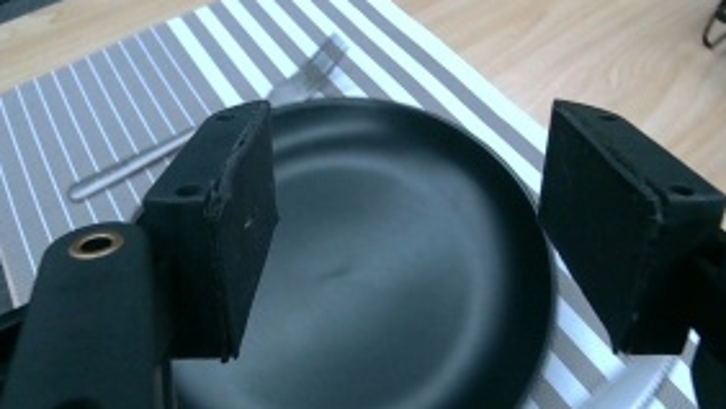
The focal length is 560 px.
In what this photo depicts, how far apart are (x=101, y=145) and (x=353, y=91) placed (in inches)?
6.60

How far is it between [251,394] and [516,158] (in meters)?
0.195

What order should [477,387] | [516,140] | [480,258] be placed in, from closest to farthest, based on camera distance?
[477,387]
[480,258]
[516,140]

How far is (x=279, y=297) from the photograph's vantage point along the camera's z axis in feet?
0.948

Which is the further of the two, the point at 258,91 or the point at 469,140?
the point at 258,91

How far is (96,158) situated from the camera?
35.8 centimetres

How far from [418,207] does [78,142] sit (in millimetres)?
227

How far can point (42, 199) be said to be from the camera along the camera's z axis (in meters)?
0.344

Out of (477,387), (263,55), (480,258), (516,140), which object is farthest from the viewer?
(263,55)

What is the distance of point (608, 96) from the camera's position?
0.352 m

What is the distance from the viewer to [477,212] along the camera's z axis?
0.985ft

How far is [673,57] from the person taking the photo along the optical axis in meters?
0.366

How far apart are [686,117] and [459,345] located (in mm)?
209

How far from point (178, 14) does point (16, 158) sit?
159 millimetres

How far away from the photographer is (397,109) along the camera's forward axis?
0.324 m

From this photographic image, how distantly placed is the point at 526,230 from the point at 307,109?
142mm

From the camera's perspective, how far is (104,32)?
0.428 metres

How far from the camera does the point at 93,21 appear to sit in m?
0.436

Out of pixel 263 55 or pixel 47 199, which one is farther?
pixel 263 55

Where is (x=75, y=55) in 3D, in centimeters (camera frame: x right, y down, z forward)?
(-21.4, -11.2, 41.5)

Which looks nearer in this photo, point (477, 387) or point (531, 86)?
point (477, 387)

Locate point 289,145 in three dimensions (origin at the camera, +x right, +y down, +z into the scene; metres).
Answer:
(-0.043, -0.035, 0.329)

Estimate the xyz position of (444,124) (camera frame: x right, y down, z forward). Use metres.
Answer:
(0.046, -0.045, 0.313)
